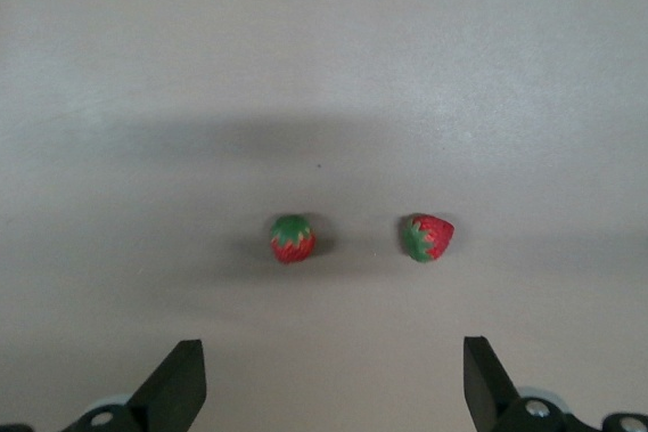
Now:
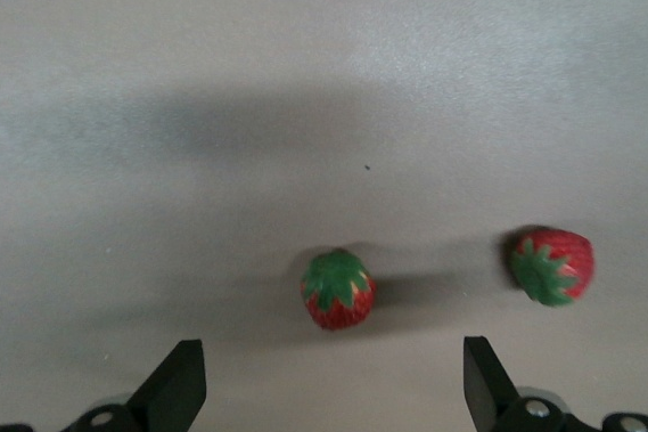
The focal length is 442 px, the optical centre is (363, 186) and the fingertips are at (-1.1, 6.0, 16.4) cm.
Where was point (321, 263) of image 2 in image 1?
[282, 220]
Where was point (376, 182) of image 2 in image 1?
[324, 176]
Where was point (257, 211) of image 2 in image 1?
[248, 187]
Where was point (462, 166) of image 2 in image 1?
[378, 171]
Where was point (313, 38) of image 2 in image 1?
[293, 84]
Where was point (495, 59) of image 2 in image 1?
[403, 108]
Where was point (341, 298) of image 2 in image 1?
[291, 240]
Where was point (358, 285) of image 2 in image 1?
[303, 235]
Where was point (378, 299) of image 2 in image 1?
[317, 249]
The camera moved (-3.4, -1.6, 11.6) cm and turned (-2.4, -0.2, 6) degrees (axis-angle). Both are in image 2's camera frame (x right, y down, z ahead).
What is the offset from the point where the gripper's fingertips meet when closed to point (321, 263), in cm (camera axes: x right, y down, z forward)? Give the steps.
Same point in image 1: (282, 220)
Lens distortion: small
Without the rotation = (282, 220) rotated by (2.4, 0.2, -6) degrees = (287, 210)
Shift in y = 210 - 263 = -53 px
Pixels from centre = 210 - 186 = 24 px
Depth = (focal length · move down - pixels from centre · move ahead) / shift = (442 · (-1.6) - 24 · 11.6) / (-53) = (-707.2 - 278.4) / (-53) = -985.6 / (-53) = 18.6 cm
Right of the camera = (x - centre x) · depth / focal length = (321 - 363) · 18.6 / 442 = -1.8 cm
Down from the camera = (y - centre y) · depth / focal length = (263 - 186) · 18.6 / 442 = 3.2 cm
From the fingertips = (right, down, depth) - fingertips = (-1.8, 3.2, 18.6) - (-1.1, 6.0, 16.4) = (-0.7, -2.8, 2.2) cm
If I closed now, would that point be between the fingertips? no
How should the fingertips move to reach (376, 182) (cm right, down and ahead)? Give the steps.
Same point in image 1: (324, 176)
Lens distortion: small
Without the rotation = (324, 176) rotated by (2.4, 0.2, -6) degrees = (324, 162)
Shift in x = 324 - 376 = -52 px
Pixels from centre = 324 - 363 = -39 px
Depth = (focal length · move right - pixels from centre · move ahead) / shift = (442 · (-3.4) - (-39) · 11.6) / (-52) = (-1502.8 - (-452.4)) / (-52) = -1050.4 / (-52) = 20.2 cm
Right of the camera = (x - centre x) · depth / focal length = (376 - 363) · 20.2 / 442 = 0.6 cm
Down from the camera = (y - centre y) · depth / focal length = (182 - 186) · 20.2 / 442 = -0.2 cm
From the fingertips = (right, down, depth) - fingertips = (0.6, -0.2, 20.2) - (-1.1, 6.0, 16.4) = (1.7, -6.2, 3.8) cm
If I closed now, would that point be between the fingertips? no
